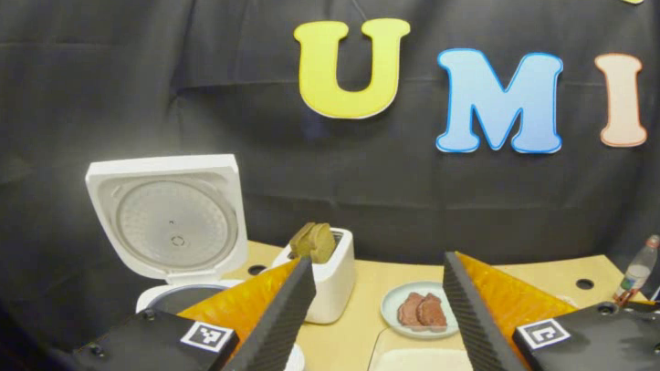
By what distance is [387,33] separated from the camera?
69.5cm

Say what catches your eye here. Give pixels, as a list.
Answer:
- white rice cooker (183, 302)

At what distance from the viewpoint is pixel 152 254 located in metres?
0.444

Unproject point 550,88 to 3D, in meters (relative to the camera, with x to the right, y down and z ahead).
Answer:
(0.590, -0.273, 0.574)

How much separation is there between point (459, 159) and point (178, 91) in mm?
1034

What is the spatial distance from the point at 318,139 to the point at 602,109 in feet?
2.816

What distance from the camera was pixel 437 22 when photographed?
641mm

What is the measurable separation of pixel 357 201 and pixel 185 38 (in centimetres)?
98.0

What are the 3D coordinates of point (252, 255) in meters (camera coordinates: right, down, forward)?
(-0.263, 0.273, 0.934)

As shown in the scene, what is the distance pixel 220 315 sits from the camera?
0.330 feet

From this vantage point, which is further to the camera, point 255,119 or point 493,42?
point 255,119

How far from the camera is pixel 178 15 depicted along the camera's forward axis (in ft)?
2.803

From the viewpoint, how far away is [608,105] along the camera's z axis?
0.496 m

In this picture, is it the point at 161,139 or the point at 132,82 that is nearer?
the point at 132,82

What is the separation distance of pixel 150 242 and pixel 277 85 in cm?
65.2

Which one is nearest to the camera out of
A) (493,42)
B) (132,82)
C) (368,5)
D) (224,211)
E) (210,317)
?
(210,317)

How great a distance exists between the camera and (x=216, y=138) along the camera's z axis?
3.232ft

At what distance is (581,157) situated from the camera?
0.582 meters
